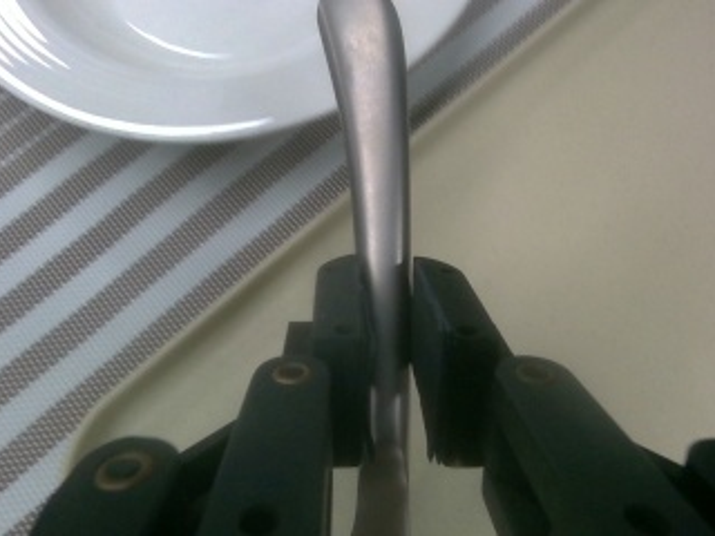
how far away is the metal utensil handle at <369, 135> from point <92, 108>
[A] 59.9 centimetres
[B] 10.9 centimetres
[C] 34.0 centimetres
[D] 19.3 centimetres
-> B
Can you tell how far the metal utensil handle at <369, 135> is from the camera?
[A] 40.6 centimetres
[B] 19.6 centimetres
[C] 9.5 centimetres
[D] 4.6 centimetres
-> C
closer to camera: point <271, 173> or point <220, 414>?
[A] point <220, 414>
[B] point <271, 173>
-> A
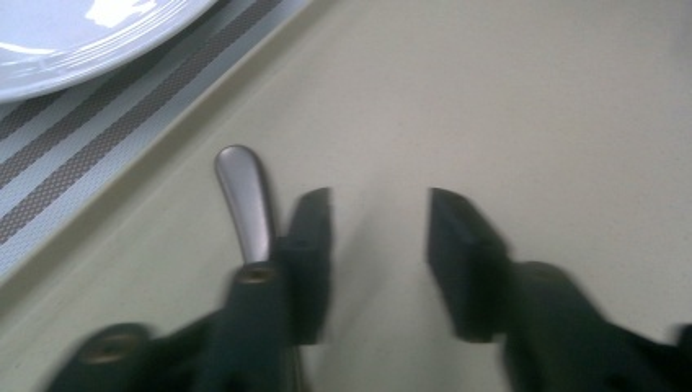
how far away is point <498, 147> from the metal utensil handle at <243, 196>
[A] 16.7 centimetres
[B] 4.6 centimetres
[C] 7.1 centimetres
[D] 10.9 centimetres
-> D
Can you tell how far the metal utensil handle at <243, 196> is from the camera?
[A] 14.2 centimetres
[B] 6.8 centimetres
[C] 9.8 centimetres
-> A
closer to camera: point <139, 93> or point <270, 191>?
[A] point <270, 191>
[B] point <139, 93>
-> A
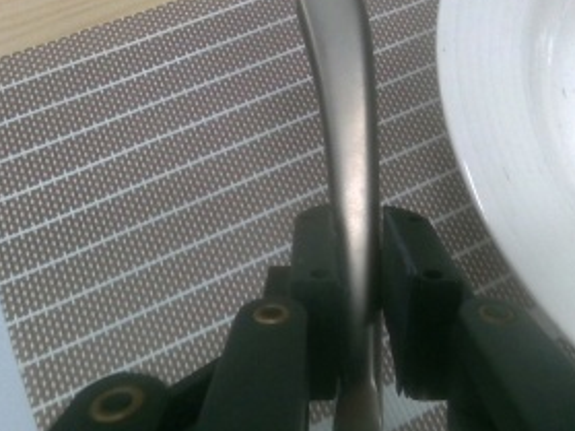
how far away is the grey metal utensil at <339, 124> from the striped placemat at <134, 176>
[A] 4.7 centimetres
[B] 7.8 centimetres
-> B
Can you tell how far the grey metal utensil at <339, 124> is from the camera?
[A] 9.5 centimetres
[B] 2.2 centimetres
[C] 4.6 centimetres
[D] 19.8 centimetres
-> A
